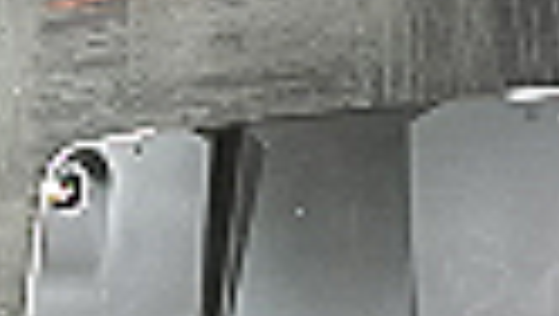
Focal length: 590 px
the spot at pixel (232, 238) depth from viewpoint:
580 millimetres
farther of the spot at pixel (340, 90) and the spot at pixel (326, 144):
the spot at pixel (340, 90)
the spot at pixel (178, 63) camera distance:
928 millimetres
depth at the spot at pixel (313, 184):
552 millimetres
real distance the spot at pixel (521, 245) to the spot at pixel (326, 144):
189 millimetres
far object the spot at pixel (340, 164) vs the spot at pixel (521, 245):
the spot at pixel (340, 164)
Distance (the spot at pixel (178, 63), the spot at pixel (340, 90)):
280 millimetres
